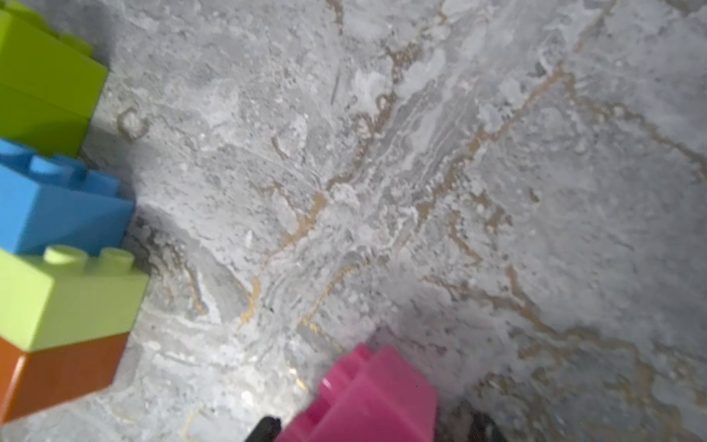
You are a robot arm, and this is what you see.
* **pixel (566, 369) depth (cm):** 8.9
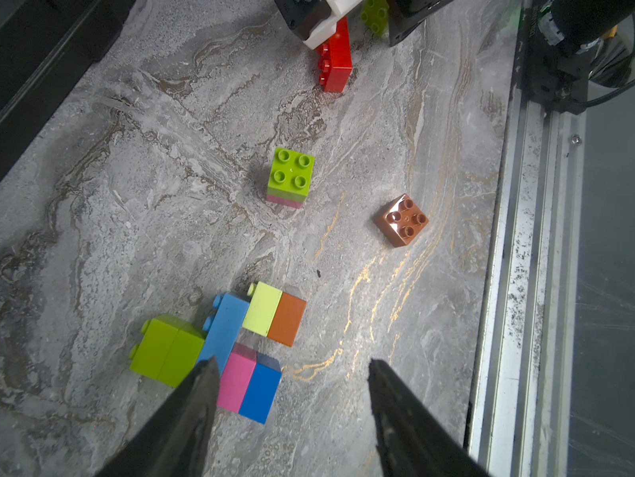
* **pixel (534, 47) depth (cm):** 30.8
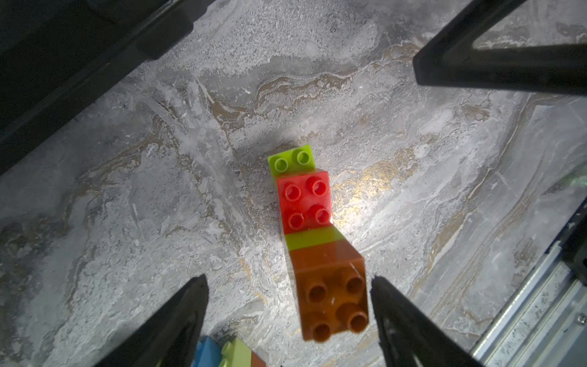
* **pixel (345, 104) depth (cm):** 18.3
